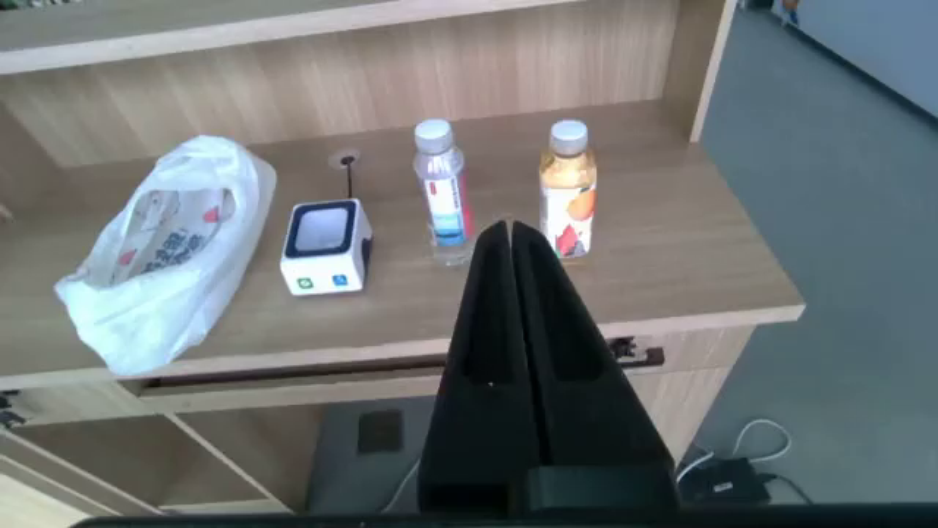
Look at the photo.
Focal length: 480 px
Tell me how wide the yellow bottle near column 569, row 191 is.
Somewhere near 6.4 cm.

